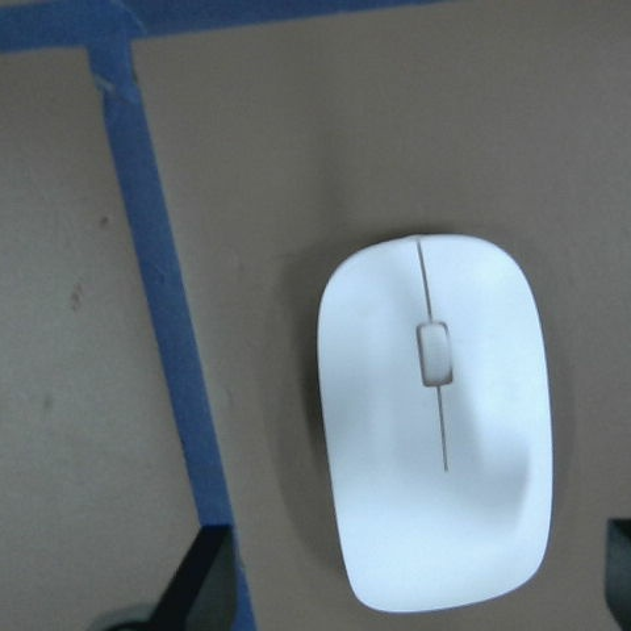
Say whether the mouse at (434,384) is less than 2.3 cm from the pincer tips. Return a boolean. false
